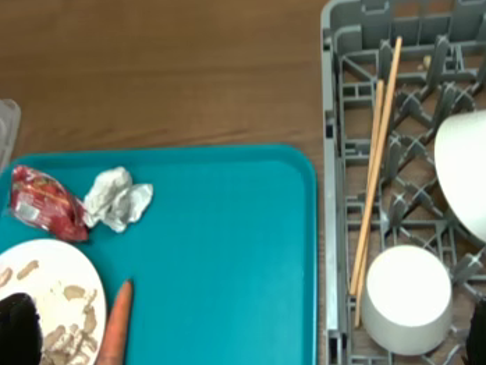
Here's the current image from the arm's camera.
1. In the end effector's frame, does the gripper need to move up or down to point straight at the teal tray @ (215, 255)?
Down
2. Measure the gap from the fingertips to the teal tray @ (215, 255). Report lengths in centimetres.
About 40 cm
